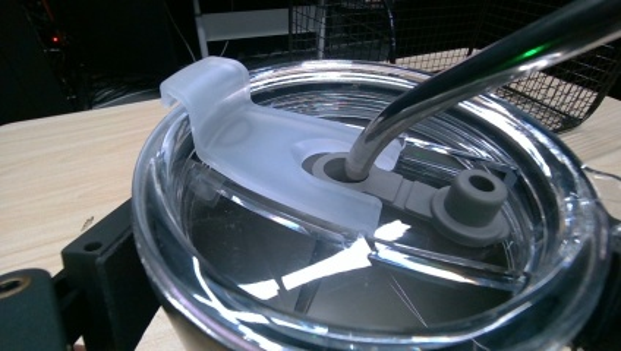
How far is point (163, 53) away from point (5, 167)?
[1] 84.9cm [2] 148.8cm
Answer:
2
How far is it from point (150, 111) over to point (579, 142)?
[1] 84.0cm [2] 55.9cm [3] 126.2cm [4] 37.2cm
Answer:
2
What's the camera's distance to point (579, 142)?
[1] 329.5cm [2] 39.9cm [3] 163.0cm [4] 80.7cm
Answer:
2
